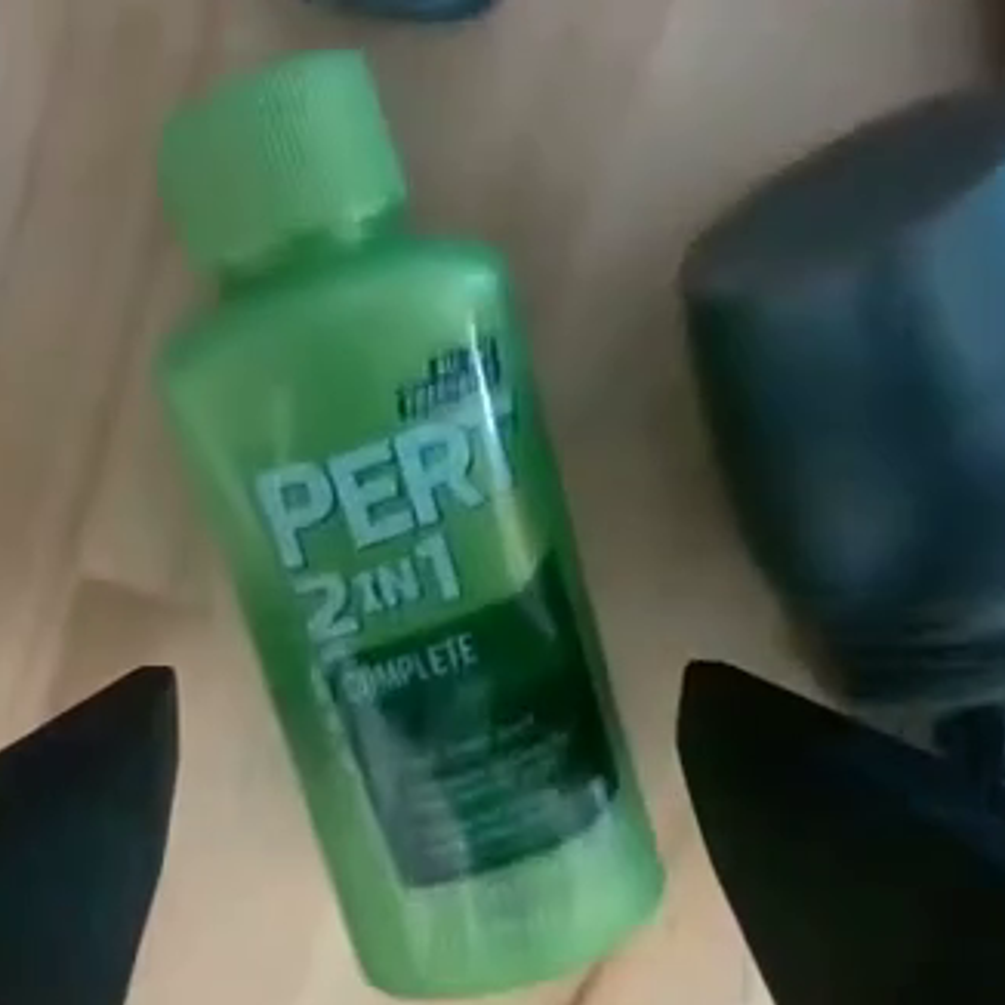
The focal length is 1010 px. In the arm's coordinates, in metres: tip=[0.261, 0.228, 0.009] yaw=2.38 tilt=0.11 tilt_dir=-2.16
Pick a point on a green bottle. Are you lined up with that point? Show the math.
Green bottle: at (408, 621)
Going straight down, the gripper lands at: (455, 726)
Error right in the picture ≈ -0.007 m
Error up in the picture ≈ 0.017 m
Picture right, in the arm's axes = (cos(yaw), sin(yaw)) = (cos(2.38), sin(2.38)) = (-0.724, 0.690)
Picture up, in the arm's axes = (-sin(yaw), cos(yaw)) = (-0.690, -0.724)
Move = error right * picture right + error up * picture up = -0.007 * (-0.724, 0.690) + 0.017 * (-0.690, -0.724) = (-0.007, -0.017) m
Target = tip + move = (0.261, 0.228) + (-0.007, -0.017) = (0.254, 0.211) m
Length of the move = sqrt((-0.007)^2 + (-0.017)^2) = 0.018 m
Lined up (within 0.02 m)? 0.018 < 0.02, so yes
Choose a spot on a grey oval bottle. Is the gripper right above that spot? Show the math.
Grey oval bottle: at (994, 463)
Going straight down, the gripper lands at: (455, 726)
Error right in the picture ≈ 0.042 m
Error up in the picture ≈ 0.032 m
Picture right, in the arm's axes = (cos(yaw), sin(yaw)) = (cos(2.38), sin(2.38)) = (-0.724, 0.690)
Picture up, in the arm's axes = (-sin(yaw), cos(yaw)) = (-0.690, -0.724)
Move = error right * picture right + error up * picture up = 0.042 * (-0.724, 0.690) + 0.032 * (-0.690, -0.724) = (-0.052, 0.006) m
Target = tip + move = (0.261, 0.228) + (-0.052, 0.006) = (0.209, 0.234) m
Length of the move = sqrt((-0.052)^2 + 0.006^2) = 0.052 m
Lined up (within 0.02 m)? 0.052 >= 0.02, so no
